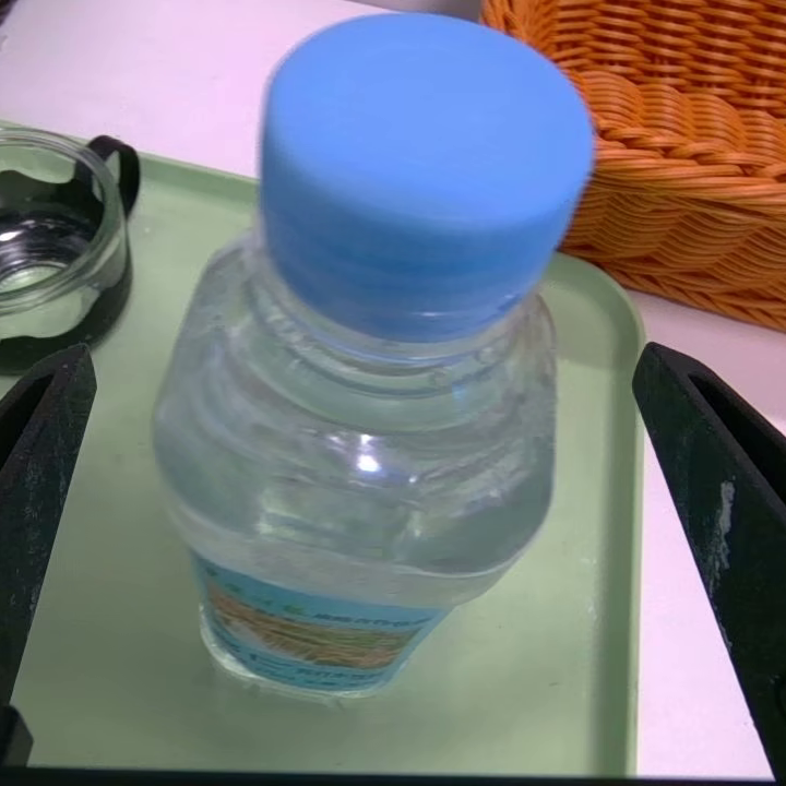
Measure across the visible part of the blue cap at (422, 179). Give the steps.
Actual size ≈ 3.0 cm
Edges: (263, 111), (561, 240)
Size in pixels = sqrt((561 - 263)^2 + (240 - 111)^2) = 325 px
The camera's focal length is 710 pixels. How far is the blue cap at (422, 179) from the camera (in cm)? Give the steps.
Distance from the camera = focal length * actual size / size in pixels = 710 * 3.0 / 325 = 6.6 cm
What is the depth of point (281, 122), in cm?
6.5
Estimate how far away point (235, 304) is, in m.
0.089
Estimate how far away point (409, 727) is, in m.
0.198
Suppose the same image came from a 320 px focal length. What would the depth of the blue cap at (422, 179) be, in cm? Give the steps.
Distance from the camera = focal length * actual size / size in pixels = 320 * 3.0 / 325 = 3.0 cm
